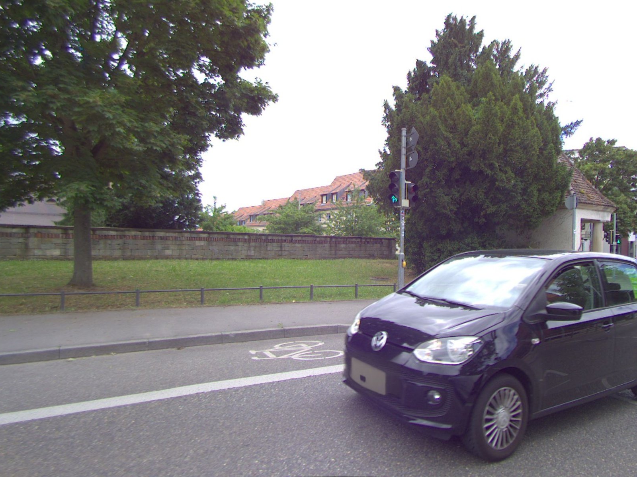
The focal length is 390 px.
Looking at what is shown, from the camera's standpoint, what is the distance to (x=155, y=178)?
28.0 feet

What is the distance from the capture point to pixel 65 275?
943 centimetres

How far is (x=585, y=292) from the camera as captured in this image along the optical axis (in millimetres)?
3282

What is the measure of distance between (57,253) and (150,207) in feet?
11.9

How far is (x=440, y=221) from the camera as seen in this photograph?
13.1 meters

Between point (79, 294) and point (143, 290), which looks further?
point (143, 290)

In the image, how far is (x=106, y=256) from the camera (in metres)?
15.1

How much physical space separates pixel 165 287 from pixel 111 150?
351 cm

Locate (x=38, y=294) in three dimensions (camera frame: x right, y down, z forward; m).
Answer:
(-5.53, 1.07, 8.13)

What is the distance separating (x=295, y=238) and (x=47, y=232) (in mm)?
10356

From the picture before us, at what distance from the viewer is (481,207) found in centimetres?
1241

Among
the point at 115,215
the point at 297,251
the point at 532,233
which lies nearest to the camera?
the point at 532,233

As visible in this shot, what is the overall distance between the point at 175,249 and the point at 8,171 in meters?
7.40

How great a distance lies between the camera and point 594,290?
388 cm

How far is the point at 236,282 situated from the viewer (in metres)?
10.8

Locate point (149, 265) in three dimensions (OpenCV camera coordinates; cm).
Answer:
(-558, 86, 1335)

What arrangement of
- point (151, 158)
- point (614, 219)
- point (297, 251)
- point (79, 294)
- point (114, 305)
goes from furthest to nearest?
point (614, 219) > point (297, 251) > point (151, 158) > point (79, 294) > point (114, 305)

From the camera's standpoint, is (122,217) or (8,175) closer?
(8,175)

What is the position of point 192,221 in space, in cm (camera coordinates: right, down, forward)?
(-615, -79, 1958)

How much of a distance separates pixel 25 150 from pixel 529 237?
52.2ft

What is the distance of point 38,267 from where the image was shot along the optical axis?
1161 cm

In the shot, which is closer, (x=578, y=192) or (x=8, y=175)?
(x=8, y=175)

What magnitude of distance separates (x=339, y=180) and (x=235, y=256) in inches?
1983
